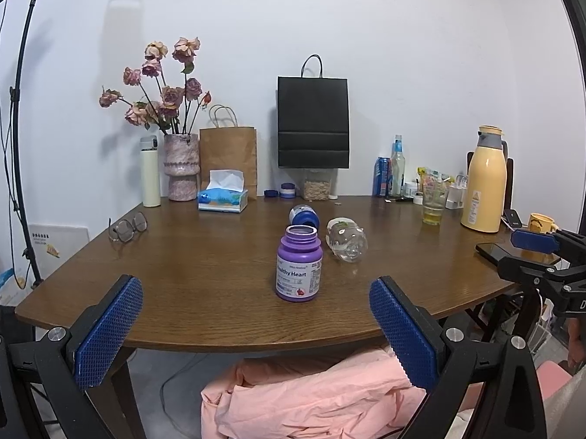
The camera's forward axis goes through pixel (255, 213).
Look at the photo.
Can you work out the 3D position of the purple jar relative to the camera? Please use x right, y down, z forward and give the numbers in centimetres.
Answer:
5.8, 7.3, 34.2
